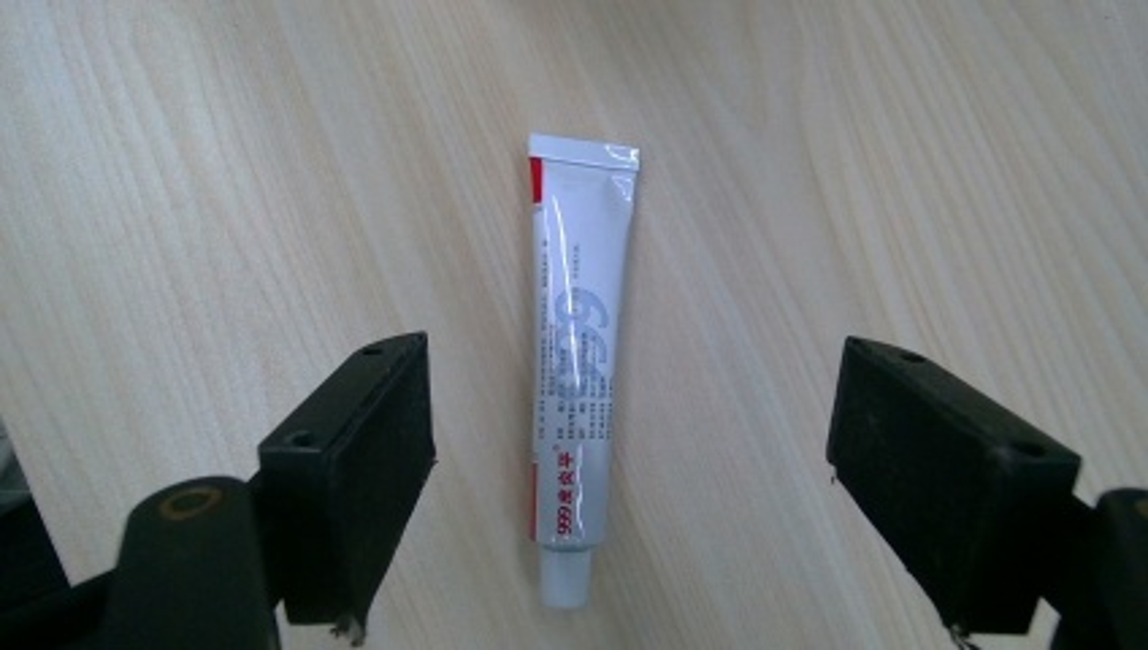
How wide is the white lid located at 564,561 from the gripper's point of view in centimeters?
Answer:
1.3
